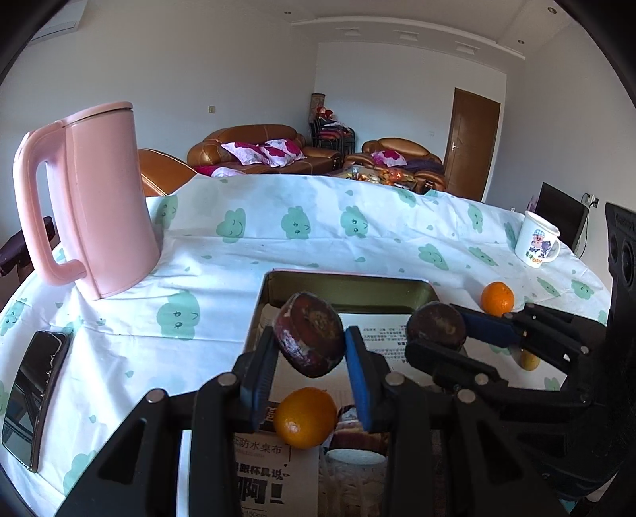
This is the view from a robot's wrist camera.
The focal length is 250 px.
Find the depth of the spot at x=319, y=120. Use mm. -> 3679
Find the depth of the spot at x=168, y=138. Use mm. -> 1878
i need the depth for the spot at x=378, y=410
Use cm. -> 6.7
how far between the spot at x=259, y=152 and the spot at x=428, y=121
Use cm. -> 305.3
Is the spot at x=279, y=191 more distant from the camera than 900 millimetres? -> nope
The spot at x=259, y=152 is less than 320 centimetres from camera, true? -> yep
